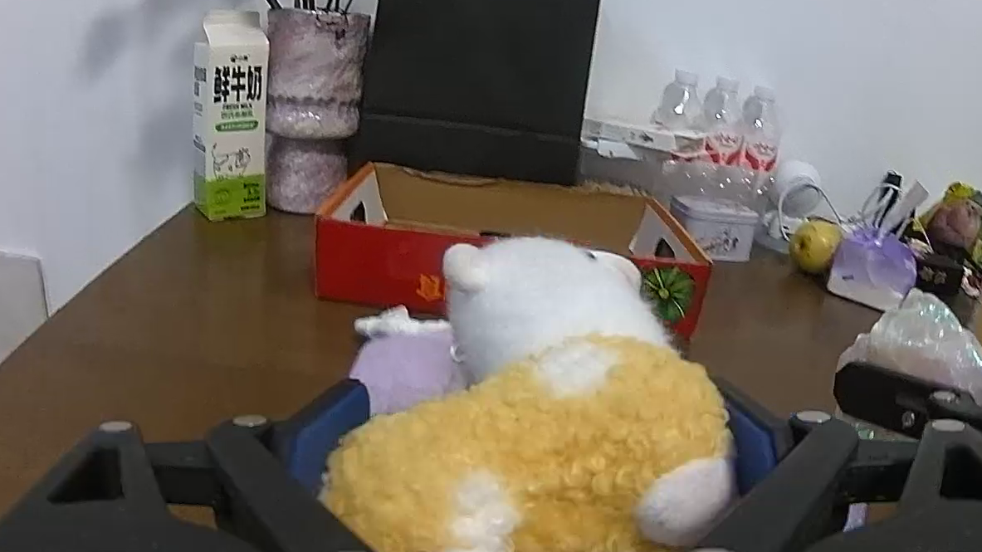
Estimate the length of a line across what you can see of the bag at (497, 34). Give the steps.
Actual size ≈ 24.6 cm
Edge pixels: (376, 18), (592, 47)
Size in pixels = √((592 − 376)² + (47 − 18)²) = 218 px
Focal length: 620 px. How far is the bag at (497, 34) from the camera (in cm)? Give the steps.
Depth = focal length × actual size / size in pixels = 620 × 24.6 / 218 = 70.0 cm
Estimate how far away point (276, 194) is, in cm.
69.4
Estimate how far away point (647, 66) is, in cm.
81.3
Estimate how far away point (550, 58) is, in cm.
68.0
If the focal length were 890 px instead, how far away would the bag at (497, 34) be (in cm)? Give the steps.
Depth = focal length × actual size / size in pixels = 890 × 24.6 / 218 = 100.4 cm
